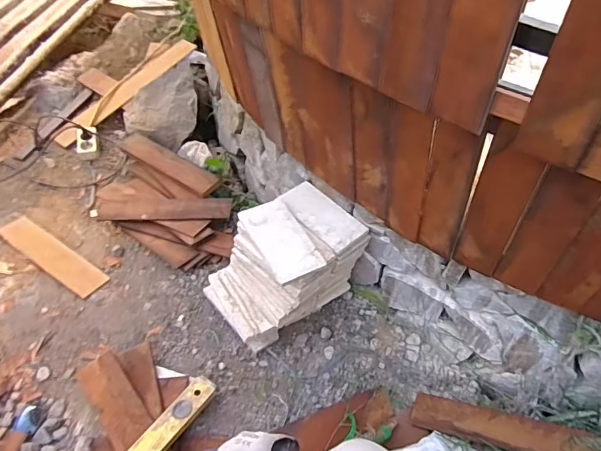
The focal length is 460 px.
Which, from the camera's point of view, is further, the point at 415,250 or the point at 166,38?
the point at 166,38

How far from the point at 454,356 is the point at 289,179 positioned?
58.1 centimetres

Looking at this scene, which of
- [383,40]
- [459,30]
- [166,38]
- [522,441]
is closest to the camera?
[459,30]

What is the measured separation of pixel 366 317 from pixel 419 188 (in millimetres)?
435

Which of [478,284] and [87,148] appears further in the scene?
[87,148]

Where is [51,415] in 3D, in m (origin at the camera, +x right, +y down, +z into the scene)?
(-0.505, 0.391, 1.009)

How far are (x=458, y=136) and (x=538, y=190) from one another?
0.137 meters

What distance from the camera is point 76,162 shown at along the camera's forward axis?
60.98 inches

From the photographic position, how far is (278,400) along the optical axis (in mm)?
1001

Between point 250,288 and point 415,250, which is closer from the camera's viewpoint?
point 415,250

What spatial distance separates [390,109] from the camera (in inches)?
28.19

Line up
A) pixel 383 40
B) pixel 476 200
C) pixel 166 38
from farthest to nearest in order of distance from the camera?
1. pixel 166 38
2. pixel 476 200
3. pixel 383 40

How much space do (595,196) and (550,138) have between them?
133 mm

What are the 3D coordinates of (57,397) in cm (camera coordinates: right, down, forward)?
(-50.6, 36.3, 103.4)

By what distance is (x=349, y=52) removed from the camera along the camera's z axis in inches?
25.55

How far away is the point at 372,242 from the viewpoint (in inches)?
40.05

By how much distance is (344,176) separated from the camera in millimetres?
937

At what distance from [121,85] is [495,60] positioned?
5.082 feet

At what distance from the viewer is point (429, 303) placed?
1001mm

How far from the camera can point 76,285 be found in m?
1.212

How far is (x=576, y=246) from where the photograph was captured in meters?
0.659

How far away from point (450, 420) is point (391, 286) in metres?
0.303

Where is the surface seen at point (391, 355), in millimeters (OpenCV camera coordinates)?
(217, 302, 1054)
